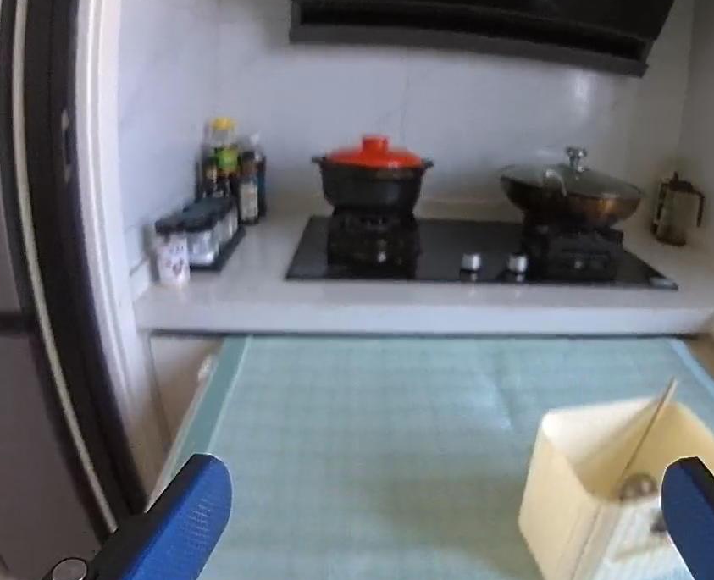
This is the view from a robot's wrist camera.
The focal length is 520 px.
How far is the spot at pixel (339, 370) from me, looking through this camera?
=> Roughly 736 mm
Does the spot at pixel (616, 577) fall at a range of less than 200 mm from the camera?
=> No
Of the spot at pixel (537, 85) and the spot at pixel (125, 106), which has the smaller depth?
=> The spot at pixel (125, 106)
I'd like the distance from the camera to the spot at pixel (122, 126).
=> Roughly 736 mm
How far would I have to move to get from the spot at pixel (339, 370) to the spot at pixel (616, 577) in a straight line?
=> Roughly 468 mm
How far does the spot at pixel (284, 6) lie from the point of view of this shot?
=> Roughly 1154 mm
